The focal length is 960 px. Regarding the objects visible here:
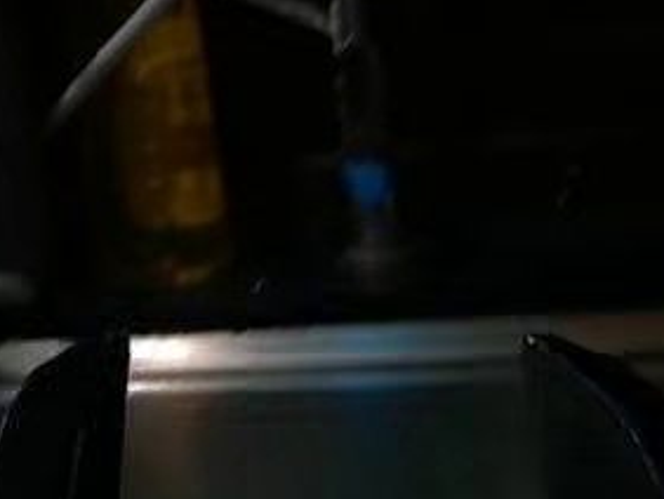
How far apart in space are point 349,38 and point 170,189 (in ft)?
0.438

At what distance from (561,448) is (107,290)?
42.5 centimetres

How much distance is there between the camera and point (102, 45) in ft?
1.621

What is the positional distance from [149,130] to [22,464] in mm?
440

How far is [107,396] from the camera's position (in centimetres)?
8.9

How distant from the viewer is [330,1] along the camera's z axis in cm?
48.6

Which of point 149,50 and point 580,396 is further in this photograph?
point 149,50

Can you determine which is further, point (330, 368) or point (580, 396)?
point (330, 368)

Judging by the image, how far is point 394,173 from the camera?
0.434 meters

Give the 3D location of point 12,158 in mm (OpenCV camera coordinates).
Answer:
(-169, -48, 483)

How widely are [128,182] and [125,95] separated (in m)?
0.052

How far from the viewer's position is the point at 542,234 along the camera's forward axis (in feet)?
1.619

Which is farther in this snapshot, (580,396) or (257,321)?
(257,321)

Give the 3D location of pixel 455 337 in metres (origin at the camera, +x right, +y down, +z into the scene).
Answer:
(0.056, 0.040, 0.440)

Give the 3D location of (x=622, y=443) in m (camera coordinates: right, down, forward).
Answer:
(0.026, 0.017, 0.087)

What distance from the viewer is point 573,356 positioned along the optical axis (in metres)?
0.103

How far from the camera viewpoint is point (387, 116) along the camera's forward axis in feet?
1.406

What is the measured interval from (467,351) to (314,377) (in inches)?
2.79

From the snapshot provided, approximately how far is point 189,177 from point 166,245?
43mm

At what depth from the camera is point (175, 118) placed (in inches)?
19.42

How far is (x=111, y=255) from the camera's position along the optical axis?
0.531 meters
